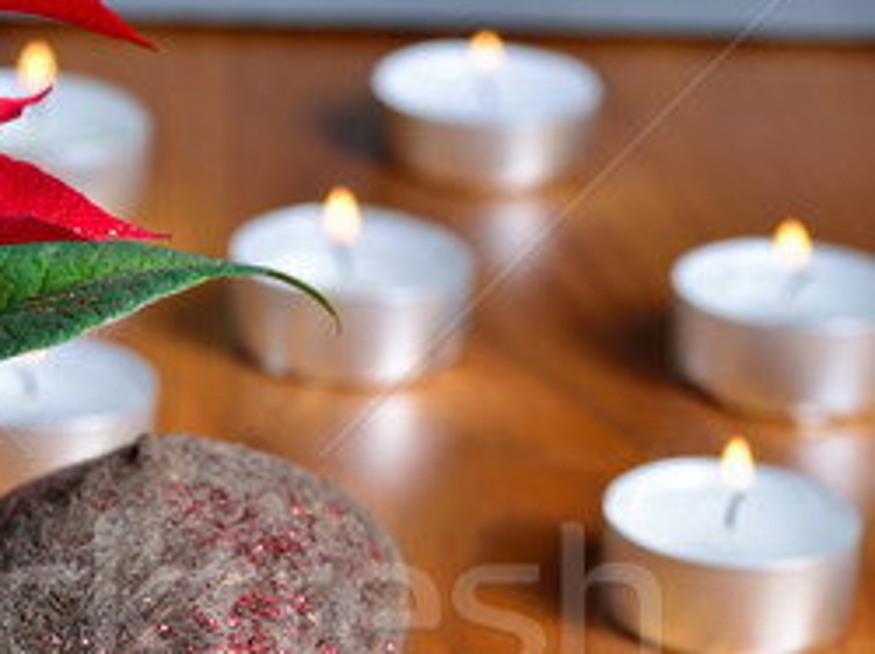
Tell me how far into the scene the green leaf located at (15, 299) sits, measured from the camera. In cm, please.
The distance between the camera and the green leaf located at (15, 299) comes out to 59.8 cm.

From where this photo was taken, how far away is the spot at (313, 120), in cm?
Seen from the camera, the spot at (313, 120) lies at a depth of 96.6 cm.

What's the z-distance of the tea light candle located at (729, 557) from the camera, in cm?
Measured from the camera, the tea light candle located at (729, 557) is 71.7 cm away.

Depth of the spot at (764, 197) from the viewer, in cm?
The distance between the camera and the spot at (764, 197) comes out to 92.6 cm.

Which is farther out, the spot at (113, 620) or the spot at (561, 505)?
Seen from the camera, of the spot at (113, 620) and the spot at (561, 505) the further one is the spot at (561, 505).

